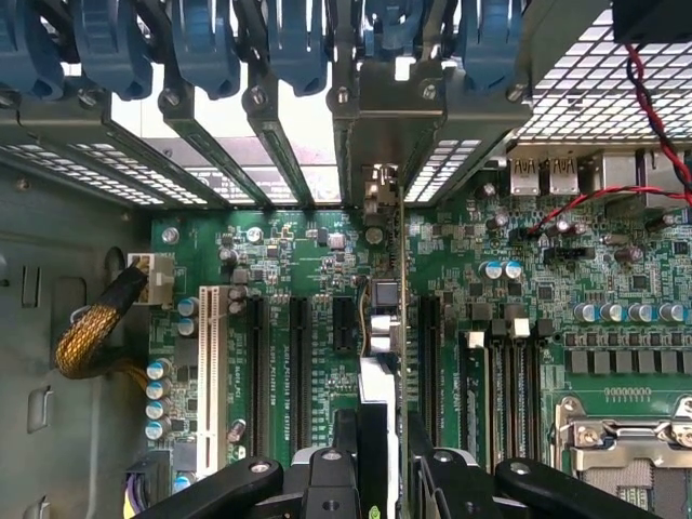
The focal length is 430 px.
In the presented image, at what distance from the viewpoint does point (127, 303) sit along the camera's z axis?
0.151 meters

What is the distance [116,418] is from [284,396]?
7.6 cm

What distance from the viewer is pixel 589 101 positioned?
13.7 centimetres

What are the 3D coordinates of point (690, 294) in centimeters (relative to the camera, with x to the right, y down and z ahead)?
(16.8, 1.5, 20.4)

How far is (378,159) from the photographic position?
134 mm

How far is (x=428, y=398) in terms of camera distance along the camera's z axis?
0.202 metres

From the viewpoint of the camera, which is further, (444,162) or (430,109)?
(444,162)

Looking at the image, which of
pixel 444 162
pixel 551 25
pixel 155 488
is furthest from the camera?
pixel 155 488

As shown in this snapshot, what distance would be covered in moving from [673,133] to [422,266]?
0.375 ft

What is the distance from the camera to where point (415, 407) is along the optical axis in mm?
203

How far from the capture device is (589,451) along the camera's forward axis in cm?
19.4

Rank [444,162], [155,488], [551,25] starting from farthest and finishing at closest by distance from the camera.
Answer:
1. [155,488]
2. [444,162]
3. [551,25]

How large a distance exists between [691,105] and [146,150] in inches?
6.91

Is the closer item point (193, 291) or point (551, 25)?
point (551, 25)

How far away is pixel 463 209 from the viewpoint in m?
0.210

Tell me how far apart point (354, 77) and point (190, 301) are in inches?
5.60

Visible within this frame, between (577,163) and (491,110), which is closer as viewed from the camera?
(491,110)

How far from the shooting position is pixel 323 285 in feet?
0.684

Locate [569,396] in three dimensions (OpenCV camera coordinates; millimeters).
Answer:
(107, 63, 202)

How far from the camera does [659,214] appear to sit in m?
0.193

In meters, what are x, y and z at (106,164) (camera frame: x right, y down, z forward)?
(-0.077, -0.032, 0.136)

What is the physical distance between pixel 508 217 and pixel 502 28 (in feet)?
0.442

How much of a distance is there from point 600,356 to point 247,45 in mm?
199
